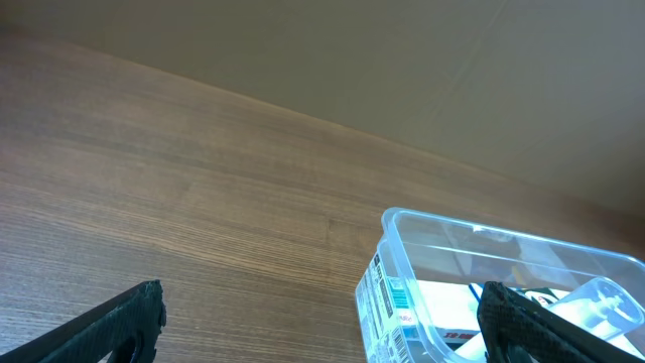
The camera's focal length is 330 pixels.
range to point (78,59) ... 0.507 m
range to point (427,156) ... 0.649 m
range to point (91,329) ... 0.067 m
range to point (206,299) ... 0.261 m
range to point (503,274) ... 0.341 m
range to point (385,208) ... 0.456 m
